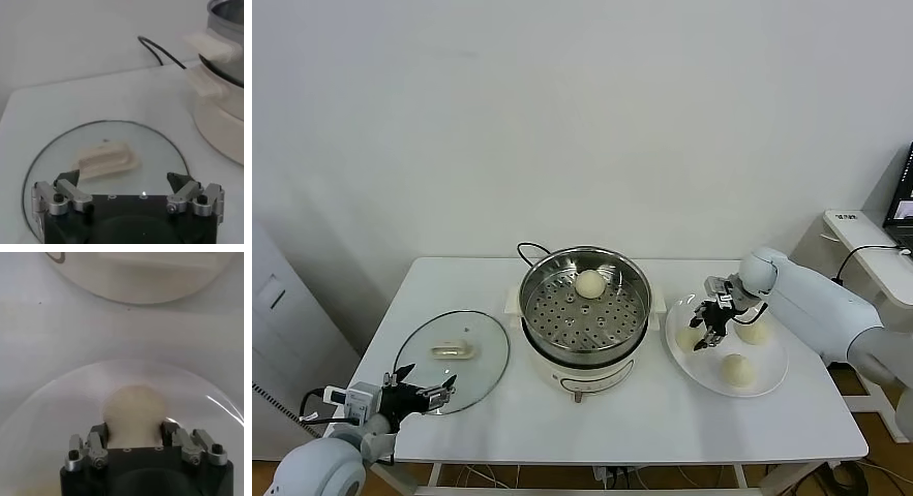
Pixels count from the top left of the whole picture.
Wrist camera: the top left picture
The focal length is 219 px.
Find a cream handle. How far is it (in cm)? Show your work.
Pixel: (106, 159)
Edge pixels: (72, 166), (134, 152)
Apparent size = √((134 − 72)² + (166 − 152)²) = 64 px
Actual size ≈ 10.2 cm
Depth = focal length × actual size ÷ apparent size = 219 × 10.2 ÷ 64 = 34.9 cm
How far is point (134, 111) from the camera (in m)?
0.510
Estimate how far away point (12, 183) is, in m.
0.382
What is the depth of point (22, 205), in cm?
34.2
